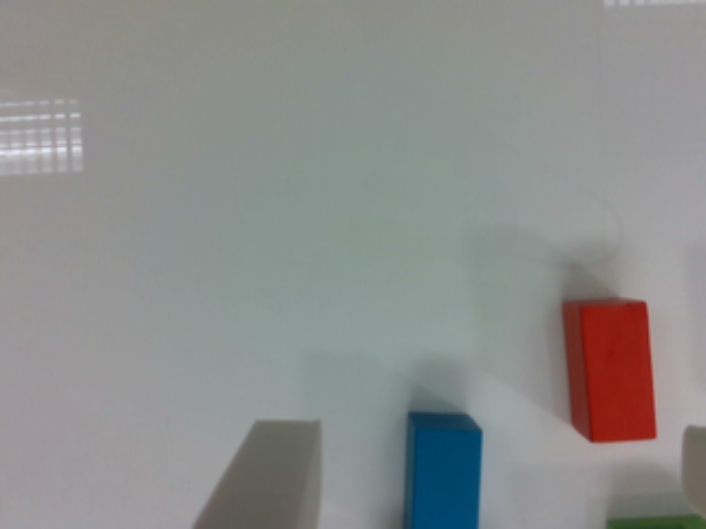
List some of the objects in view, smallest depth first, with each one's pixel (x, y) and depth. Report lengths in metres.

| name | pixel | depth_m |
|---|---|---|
| red block | [607, 340] | 0.288 |
| blue block | [444, 450] | 0.291 |

